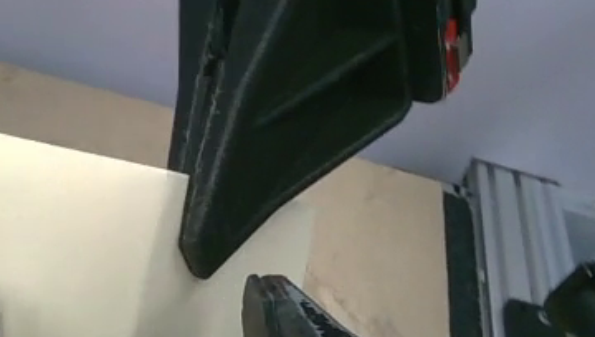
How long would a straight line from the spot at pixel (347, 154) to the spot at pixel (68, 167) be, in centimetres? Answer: 7.5 centimeters
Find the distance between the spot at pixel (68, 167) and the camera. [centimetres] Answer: 15.4 centimeters
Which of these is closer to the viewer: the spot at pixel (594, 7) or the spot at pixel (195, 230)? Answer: the spot at pixel (195, 230)
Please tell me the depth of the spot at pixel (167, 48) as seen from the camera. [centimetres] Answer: 79.3 centimeters
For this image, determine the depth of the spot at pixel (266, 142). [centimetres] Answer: 17.3 centimeters
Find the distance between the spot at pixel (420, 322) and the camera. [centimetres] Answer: 67.2 centimeters
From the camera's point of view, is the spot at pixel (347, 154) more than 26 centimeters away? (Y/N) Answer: N
